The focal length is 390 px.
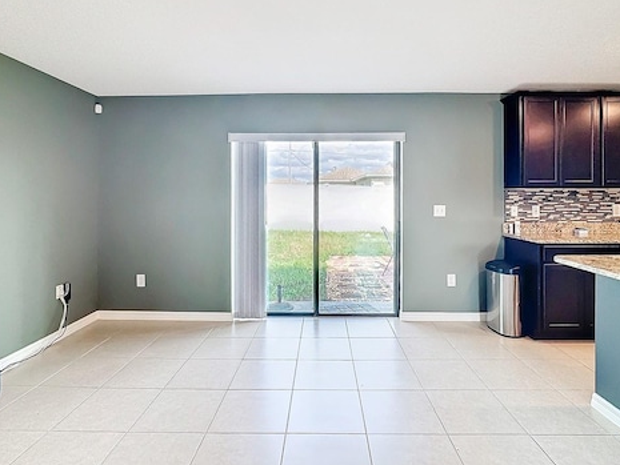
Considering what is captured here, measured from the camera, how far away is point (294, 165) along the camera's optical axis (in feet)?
13.5

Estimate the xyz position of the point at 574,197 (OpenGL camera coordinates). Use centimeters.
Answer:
(265, 36, -385)

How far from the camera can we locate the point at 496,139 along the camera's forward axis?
3.87 meters

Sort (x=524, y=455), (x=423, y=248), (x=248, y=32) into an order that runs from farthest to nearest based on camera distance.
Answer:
(x=423, y=248) → (x=248, y=32) → (x=524, y=455)

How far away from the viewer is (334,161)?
409 centimetres

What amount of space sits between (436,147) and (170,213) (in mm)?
2825

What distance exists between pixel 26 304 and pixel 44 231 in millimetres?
604

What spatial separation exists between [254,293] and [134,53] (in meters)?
2.45

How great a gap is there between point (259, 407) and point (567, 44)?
3.08m

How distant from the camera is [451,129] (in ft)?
12.7

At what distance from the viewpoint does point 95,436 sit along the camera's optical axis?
219 centimetres

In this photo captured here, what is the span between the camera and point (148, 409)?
2439mm

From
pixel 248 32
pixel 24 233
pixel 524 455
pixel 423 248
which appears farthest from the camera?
pixel 423 248

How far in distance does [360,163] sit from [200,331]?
7.56 ft

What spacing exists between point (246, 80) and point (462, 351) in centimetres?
296

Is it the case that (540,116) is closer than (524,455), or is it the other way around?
(524,455)

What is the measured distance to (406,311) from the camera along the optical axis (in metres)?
4.08

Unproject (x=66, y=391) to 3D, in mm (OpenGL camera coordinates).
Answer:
(-1588, -1019, -2675)

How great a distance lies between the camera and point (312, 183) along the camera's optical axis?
13.5 ft

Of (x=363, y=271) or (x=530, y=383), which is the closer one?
(x=530, y=383)

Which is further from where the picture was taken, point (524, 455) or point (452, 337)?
point (452, 337)

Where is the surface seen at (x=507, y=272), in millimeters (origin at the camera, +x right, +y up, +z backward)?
(1813, -351, -3593)

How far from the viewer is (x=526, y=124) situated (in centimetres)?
357
